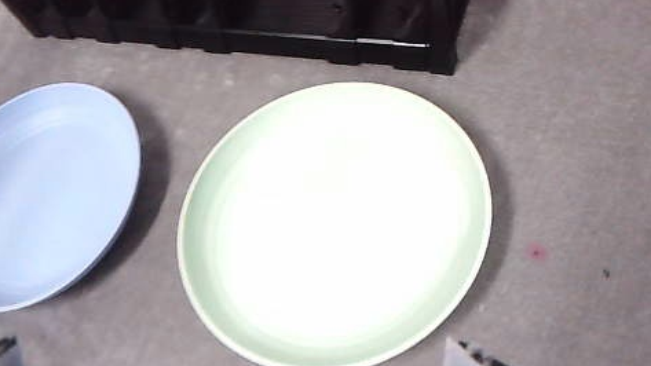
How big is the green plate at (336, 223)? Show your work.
Actual size ~ 20.0 cm
Edge pixels: (190, 300), (479, 156)
Size in the image = sqrt((479 - 190)**2 + (300 - 156)**2) = 323 px
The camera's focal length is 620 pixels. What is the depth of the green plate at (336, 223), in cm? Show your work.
Depth = focal length * actual size / size in the image = 620 * 20.0 / 323 = 38.4 cm
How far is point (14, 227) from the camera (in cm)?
50.5
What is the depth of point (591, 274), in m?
0.346
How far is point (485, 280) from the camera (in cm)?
36.6
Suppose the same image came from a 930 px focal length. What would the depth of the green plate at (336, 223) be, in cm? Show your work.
Depth = focal length * actual size / size in the image = 930 * 20.0 / 323 = 57.6 cm
